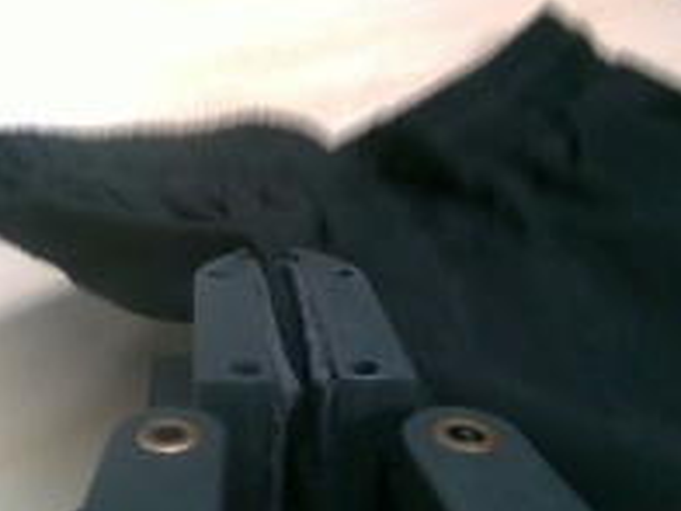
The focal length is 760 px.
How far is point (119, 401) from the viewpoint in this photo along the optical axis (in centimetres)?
20.7

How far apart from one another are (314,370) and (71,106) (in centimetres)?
23.5

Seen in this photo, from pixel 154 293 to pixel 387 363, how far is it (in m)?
0.09

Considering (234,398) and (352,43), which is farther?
(352,43)

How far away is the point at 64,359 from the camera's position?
8.25 inches

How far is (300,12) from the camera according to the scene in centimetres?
39.0

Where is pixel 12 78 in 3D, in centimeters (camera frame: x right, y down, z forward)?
(-12.9, -7.1, 28.2)

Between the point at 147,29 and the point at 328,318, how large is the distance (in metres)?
0.28

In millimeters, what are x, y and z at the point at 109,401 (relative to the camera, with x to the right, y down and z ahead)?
(-66, 42, 206)

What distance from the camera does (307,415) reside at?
0.08 metres

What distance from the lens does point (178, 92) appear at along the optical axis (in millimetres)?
312

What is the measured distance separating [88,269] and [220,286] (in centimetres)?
6.3

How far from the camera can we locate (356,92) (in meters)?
0.36

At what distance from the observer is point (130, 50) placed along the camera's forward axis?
1.047 ft

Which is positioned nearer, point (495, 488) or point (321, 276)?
point (495, 488)

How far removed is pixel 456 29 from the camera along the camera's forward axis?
0.43 m

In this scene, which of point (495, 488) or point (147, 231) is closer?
point (495, 488)
